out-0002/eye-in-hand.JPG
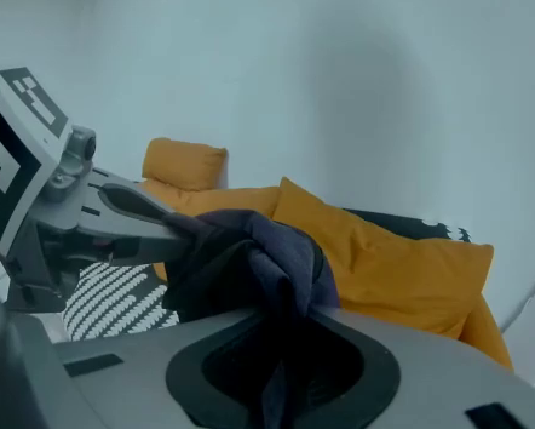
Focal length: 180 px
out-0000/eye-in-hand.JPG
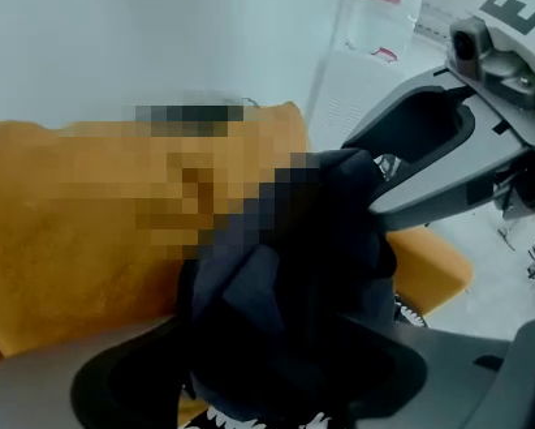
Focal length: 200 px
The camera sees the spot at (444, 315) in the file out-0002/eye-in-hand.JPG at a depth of 214 millimetres.
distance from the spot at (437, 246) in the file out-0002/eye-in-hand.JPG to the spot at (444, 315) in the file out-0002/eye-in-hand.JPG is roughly 139 millimetres
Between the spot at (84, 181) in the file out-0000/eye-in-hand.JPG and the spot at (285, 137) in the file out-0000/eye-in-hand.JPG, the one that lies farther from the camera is the spot at (285, 137) in the file out-0000/eye-in-hand.JPG.
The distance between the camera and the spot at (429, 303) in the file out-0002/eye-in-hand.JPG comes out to 230 millimetres.
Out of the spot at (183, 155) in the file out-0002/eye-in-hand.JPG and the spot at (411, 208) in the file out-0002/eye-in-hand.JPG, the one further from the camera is the spot at (183, 155) in the file out-0002/eye-in-hand.JPG.
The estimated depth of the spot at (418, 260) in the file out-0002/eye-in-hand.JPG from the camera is 269 millimetres.
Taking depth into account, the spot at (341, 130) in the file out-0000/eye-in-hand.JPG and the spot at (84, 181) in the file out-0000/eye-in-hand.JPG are 822 millimetres apart.
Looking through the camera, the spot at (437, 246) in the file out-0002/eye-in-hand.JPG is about 275 millimetres away.
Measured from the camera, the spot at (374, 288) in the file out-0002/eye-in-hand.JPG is 281 millimetres away.
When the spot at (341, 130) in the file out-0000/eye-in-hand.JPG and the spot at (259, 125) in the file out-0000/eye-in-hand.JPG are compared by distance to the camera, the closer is the spot at (259, 125) in the file out-0000/eye-in-hand.JPG.
